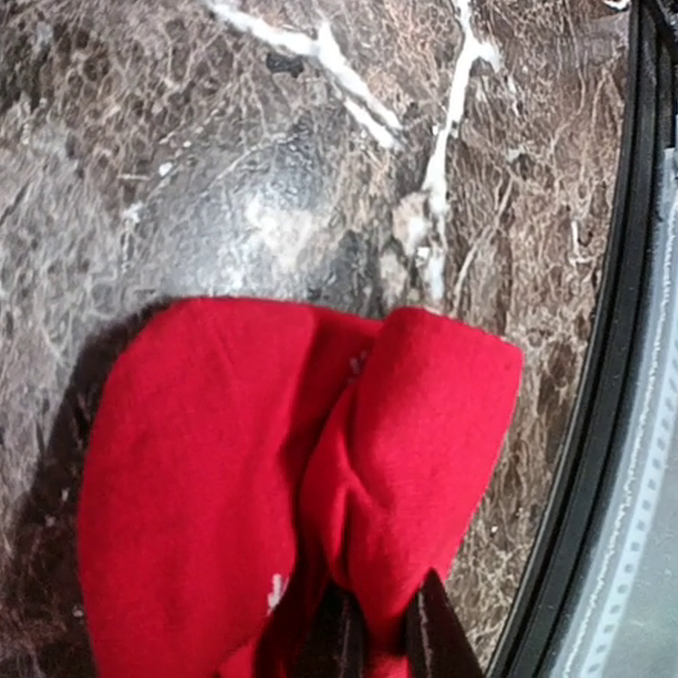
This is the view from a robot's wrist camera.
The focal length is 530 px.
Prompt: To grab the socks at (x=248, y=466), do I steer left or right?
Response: With respect to the fingers, the socks are located on the left.

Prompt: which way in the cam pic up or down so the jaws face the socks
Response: From the wrist cam's viewpoint, getting the tool on the socks means going up.

